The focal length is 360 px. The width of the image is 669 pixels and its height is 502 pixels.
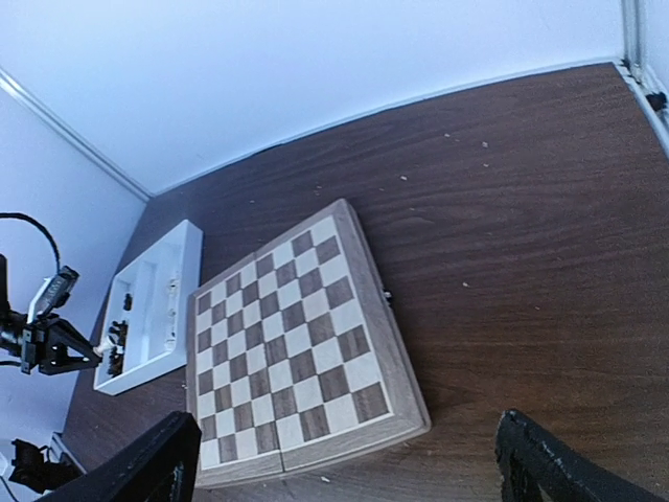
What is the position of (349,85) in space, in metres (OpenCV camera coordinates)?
(0.017, -0.269, 0.545)

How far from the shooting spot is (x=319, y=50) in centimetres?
49.9

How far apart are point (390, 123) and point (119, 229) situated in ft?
2.604

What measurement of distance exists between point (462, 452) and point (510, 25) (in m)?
0.520

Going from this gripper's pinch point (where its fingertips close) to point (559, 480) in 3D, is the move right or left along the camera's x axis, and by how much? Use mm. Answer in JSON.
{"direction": "right", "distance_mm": 47}

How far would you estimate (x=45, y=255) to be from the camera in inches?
26.77

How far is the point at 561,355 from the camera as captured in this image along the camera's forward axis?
0.246m

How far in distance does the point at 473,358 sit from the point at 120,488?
0.289 metres

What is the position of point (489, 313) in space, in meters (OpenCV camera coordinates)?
(0.137, 0.059, 0.300)

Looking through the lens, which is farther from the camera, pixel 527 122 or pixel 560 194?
pixel 527 122

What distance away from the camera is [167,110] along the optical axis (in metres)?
0.658

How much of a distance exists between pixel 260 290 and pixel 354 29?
395mm

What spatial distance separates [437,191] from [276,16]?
0.360 meters

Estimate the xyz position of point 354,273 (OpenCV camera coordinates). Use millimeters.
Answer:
(16, 27, 372)

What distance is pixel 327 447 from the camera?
11.17 inches

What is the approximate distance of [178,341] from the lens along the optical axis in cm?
45.7

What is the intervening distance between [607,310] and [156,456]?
0.324m

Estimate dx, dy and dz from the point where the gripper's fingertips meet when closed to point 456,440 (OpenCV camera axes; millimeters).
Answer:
(96, 106, 164)

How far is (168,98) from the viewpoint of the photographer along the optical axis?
2.068 ft

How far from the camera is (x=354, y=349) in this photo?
324mm

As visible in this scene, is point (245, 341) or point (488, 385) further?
point (245, 341)

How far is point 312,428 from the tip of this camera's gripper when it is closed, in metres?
0.240

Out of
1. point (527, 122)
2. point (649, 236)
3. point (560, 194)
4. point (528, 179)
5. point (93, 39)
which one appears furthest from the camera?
point (93, 39)

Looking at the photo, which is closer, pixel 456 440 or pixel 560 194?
pixel 456 440

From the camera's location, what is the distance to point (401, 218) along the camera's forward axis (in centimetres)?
41.2

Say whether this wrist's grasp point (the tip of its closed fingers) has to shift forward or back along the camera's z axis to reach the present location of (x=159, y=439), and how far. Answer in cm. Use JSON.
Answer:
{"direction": "back", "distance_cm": 1.8}

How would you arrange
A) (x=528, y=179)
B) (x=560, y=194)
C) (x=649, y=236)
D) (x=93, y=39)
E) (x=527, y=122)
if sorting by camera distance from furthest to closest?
(x=93, y=39), (x=527, y=122), (x=528, y=179), (x=560, y=194), (x=649, y=236)
